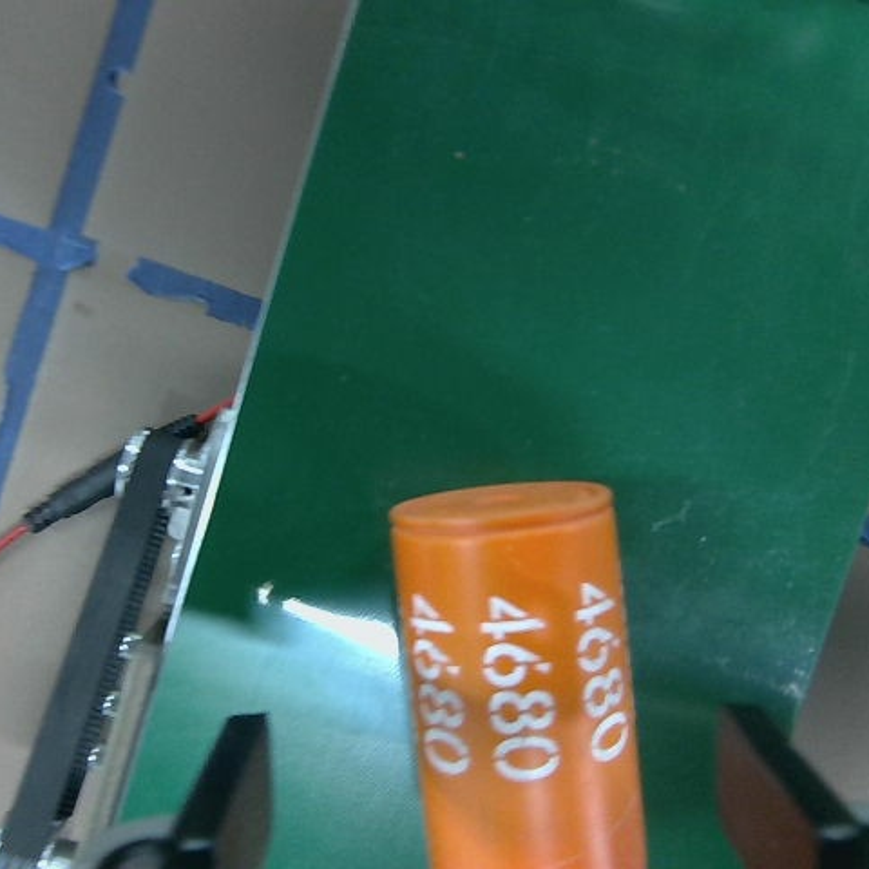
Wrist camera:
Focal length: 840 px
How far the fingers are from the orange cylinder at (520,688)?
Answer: 1.6 centimeters.
